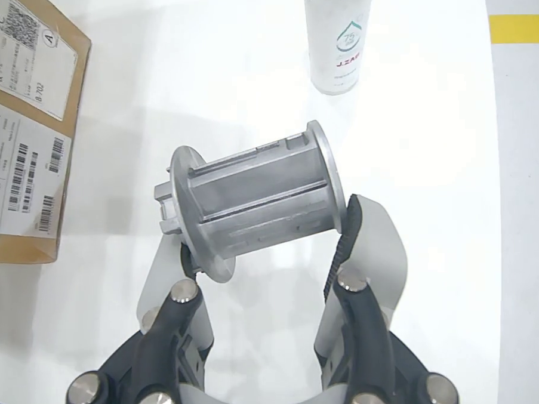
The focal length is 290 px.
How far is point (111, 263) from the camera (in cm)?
25.9
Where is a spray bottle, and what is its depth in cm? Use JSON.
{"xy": [336, 28], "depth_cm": 16.9}
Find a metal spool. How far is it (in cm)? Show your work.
Location: (254, 199)
Endpoints: (160, 223), (341, 187)
Size in the image = √((341 − 160)² + (223 − 187)²) = 185 px
Real size ≈ 6.7 cm
Distance from the camera = focal length × real size / size in the image = 290 × 6.7 / 185 = 10.5 cm
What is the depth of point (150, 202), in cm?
26.0
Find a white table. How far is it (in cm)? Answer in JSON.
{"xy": [202, 40], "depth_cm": 27.4}
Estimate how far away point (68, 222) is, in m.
0.274
